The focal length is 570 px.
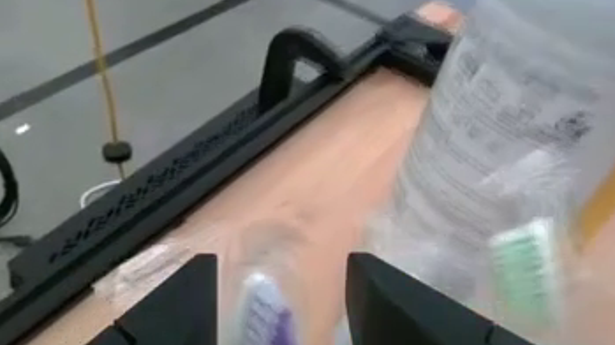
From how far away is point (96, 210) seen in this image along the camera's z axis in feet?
1.138

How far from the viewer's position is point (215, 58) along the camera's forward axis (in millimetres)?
2011

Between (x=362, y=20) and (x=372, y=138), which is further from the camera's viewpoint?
(x=362, y=20)

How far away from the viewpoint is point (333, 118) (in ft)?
1.558

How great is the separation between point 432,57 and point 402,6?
2.149 m

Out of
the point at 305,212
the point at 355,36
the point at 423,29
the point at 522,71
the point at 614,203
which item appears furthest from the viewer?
the point at 355,36

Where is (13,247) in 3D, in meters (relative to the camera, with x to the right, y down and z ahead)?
(-0.692, 0.177, 1.259)

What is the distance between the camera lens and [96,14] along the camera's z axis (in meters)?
2.082

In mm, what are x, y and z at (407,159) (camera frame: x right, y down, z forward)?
(54, -7, 328)

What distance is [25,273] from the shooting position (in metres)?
0.296

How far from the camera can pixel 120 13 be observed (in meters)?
2.125

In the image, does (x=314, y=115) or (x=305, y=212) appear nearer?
(x=305, y=212)

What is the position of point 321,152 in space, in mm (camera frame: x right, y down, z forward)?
(9, -15, 442)

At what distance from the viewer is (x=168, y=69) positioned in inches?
75.19

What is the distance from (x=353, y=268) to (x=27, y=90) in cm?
182.9

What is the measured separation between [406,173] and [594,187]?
0.093 metres

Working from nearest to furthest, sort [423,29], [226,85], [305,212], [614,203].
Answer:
1. [614,203]
2. [305,212]
3. [423,29]
4. [226,85]

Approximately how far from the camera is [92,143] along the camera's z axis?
5.153 feet

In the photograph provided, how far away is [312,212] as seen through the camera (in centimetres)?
39.2

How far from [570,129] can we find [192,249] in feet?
0.695

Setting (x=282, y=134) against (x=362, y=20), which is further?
(x=362, y=20)

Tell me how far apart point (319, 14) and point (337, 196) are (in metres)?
2.100

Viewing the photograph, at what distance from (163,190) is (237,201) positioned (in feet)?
0.177
